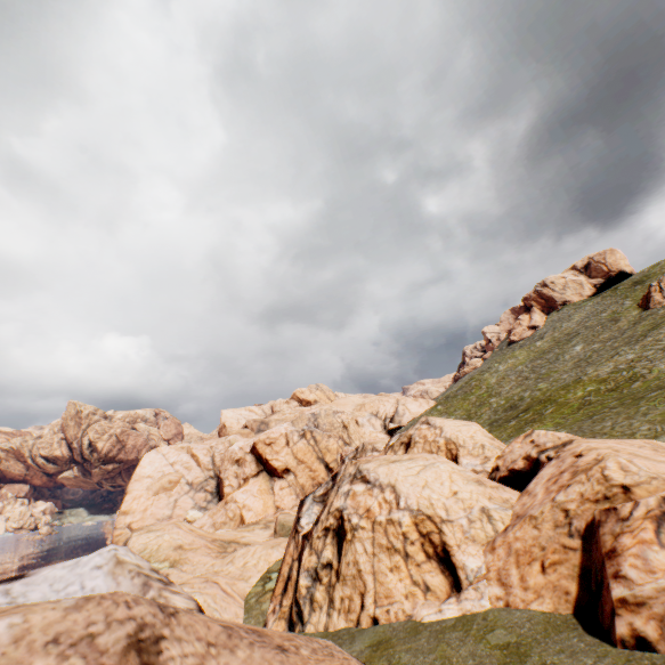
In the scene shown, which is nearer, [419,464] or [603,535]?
[603,535]

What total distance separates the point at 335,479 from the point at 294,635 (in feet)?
50.2

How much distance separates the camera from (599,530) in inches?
392

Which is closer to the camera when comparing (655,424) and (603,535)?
(603,535)

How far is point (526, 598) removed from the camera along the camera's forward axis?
10978 millimetres

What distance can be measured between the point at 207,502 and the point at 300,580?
206 ft

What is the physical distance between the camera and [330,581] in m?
16.2

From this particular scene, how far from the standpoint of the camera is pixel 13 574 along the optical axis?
6376 cm

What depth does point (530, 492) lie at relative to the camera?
15.0m

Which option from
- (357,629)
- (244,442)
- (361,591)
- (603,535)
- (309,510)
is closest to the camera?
(603,535)

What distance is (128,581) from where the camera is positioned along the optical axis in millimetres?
8830

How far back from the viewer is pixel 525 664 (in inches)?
340

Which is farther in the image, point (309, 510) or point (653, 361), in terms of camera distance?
point (653, 361)

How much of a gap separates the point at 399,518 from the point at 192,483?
69.3 meters

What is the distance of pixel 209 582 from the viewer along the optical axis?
64.6 feet

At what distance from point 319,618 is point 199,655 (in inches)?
470

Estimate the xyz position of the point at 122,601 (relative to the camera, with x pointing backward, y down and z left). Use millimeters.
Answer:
(-6017, 4514, 3507)

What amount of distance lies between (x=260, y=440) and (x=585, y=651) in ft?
215

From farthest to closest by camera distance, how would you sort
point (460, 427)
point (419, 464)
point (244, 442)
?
point (244, 442) → point (460, 427) → point (419, 464)

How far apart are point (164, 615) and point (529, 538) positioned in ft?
36.3

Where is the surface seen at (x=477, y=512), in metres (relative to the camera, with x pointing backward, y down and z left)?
(-14.67, 7.25, -5.75)

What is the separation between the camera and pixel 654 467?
1169 centimetres

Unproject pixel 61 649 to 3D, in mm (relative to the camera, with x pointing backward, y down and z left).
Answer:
(-4889, 4329, 3694)
